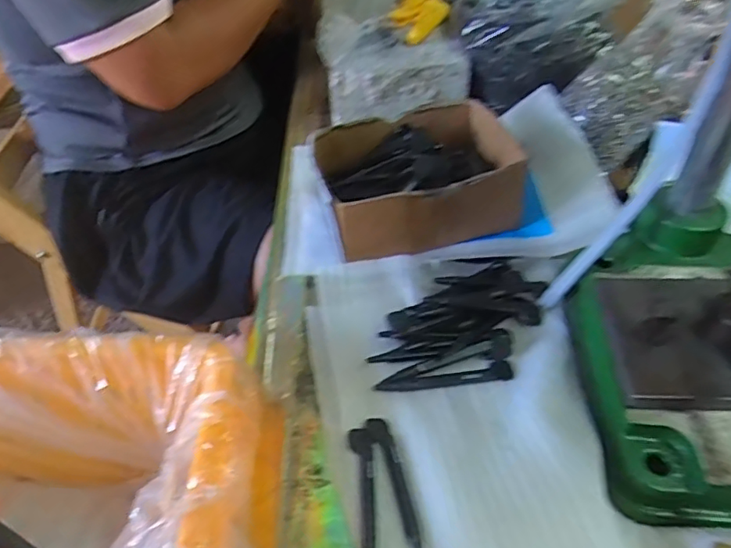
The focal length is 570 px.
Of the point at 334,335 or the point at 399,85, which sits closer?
the point at 334,335

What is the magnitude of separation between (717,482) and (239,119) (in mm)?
683

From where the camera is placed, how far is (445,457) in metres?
0.349

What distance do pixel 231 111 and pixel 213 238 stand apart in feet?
0.701

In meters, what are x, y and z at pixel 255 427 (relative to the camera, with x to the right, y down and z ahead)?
(-0.070, 0.097, 0.360)

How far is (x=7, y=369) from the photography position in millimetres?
391

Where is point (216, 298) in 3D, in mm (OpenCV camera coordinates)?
(-178, 29, 689)

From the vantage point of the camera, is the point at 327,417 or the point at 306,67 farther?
the point at 306,67

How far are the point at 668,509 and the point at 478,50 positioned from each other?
427mm

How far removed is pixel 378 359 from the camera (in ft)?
1.343

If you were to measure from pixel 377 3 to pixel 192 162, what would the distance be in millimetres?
312

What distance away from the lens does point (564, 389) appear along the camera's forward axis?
0.379m

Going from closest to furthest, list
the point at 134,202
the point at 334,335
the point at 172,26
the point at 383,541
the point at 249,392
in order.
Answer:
the point at 383,541 < the point at 249,392 < the point at 334,335 < the point at 172,26 < the point at 134,202

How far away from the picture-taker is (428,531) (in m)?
0.319

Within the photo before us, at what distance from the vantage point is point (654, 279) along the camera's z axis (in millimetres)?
397

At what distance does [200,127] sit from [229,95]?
66 millimetres

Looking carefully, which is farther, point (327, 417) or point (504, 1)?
point (504, 1)

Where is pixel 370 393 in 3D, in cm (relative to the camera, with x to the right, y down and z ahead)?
(0.3, 8.2, 39.3)

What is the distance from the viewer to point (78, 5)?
508mm

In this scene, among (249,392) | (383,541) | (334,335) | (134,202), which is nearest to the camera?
(383,541)

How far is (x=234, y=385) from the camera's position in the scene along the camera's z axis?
1.218 ft

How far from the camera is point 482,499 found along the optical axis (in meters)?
0.318

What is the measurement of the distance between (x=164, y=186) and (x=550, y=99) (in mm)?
460
